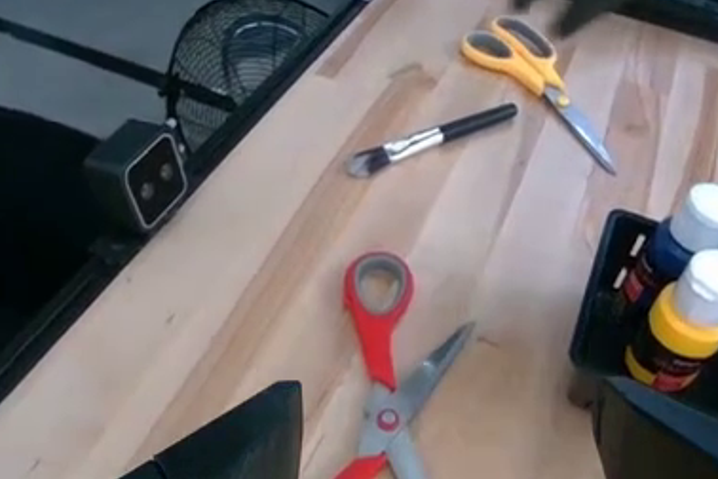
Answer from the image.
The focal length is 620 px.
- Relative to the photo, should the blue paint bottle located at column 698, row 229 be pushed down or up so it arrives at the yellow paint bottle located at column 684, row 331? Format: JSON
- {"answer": "down"}
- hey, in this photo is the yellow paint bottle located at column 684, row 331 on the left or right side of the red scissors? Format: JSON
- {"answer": "right"}
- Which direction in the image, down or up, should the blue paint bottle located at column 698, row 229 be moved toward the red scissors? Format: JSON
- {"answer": "down"}
